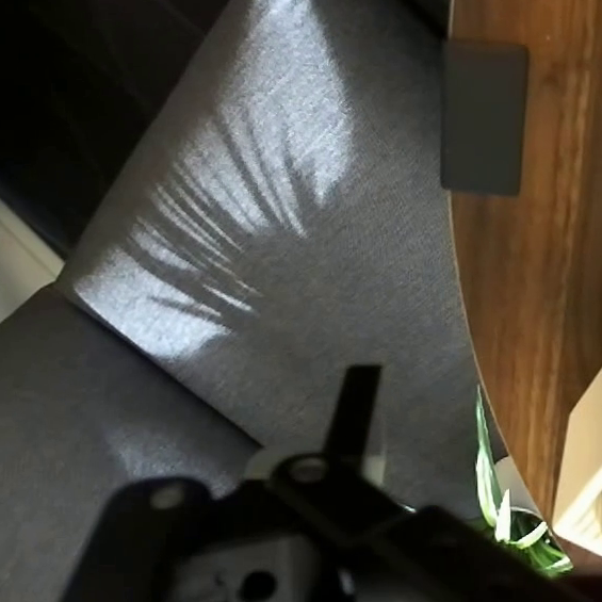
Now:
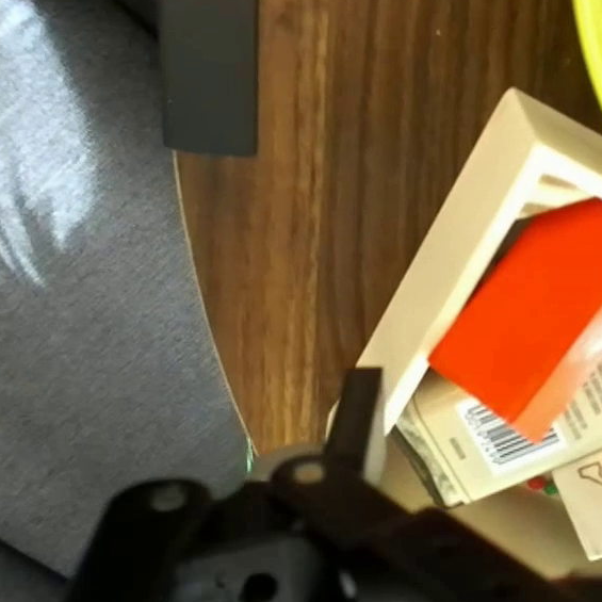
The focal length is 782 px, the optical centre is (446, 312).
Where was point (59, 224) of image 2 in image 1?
[319, 182]
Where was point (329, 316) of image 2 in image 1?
[575, 332]
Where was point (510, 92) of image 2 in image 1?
out of view
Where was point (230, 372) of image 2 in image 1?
[485, 372]
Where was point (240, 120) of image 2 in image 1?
[506, 165]
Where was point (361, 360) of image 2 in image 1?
[600, 376]
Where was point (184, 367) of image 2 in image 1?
[422, 314]
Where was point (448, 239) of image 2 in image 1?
out of view
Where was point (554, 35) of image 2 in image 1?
out of view
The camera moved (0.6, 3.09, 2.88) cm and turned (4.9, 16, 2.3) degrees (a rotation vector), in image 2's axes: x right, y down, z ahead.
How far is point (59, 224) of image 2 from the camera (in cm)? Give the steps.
In image 1: (319, 182)
Lens distortion: small
Without the rotation = (319, 182) rotated by (-4.9, -16, -2.3) degrees = (76, 252)
Disparity in y = 252 - 224 = 28 px
Pixels from centre = 252 - 312 = -60 px
Depth = (focal length * move down - pixels from centre * move ahead) / disparity = (782 * 3.09 - (-60) * 2.88) / 28 = (2416.38 - (-172.8)) / 28 = 2589.18 / 28 = 92.5 cm
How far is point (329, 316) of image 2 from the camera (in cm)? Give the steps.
In image 1: (575, 332)
Lens distortion: small
Without the rotation = (575, 332) rotated by (-4.9, -16, -2.3) degrees = (357, 398)
Disparity in y = 398 - 316 = 82 px
Pixels from centre = 398 - 312 = 86 px
Depth = (focal length * move down - pixels from centre * move ahead) / disparity = (782 * 3.09 - 86 * 2.88) / 82 = (2416.38 - 247.68) / 82 = 2168.7 / 82 = 26.4 cm
